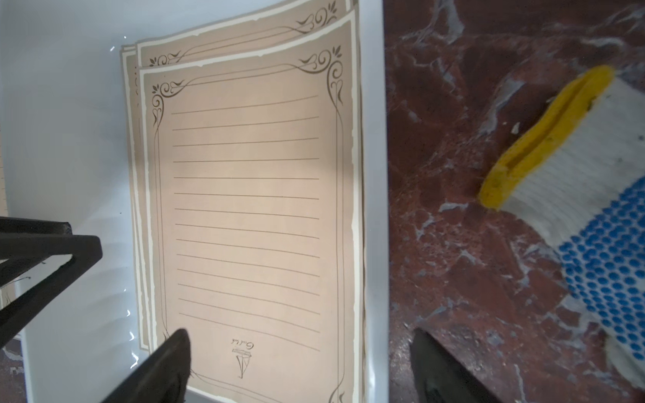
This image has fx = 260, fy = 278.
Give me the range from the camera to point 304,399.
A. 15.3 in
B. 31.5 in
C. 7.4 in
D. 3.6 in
C. 7.4 in
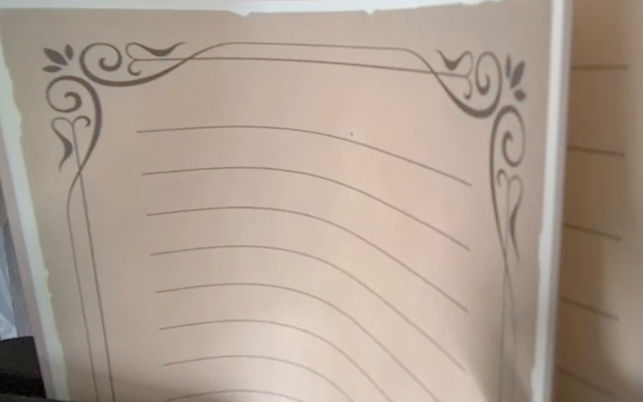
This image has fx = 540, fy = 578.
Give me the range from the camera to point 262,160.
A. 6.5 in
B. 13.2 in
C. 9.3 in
A. 6.5 in
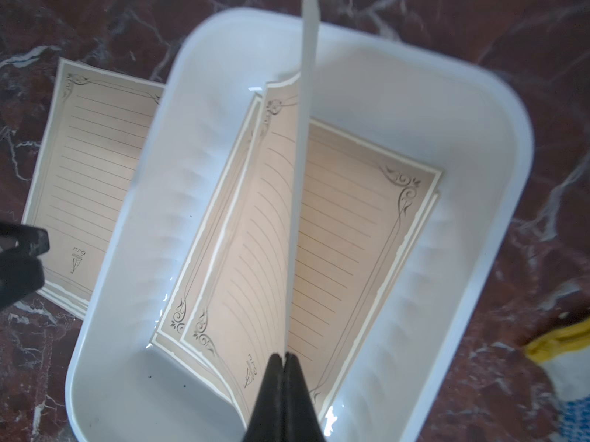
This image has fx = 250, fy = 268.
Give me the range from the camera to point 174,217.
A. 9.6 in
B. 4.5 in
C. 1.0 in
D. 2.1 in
A. 9.6 in
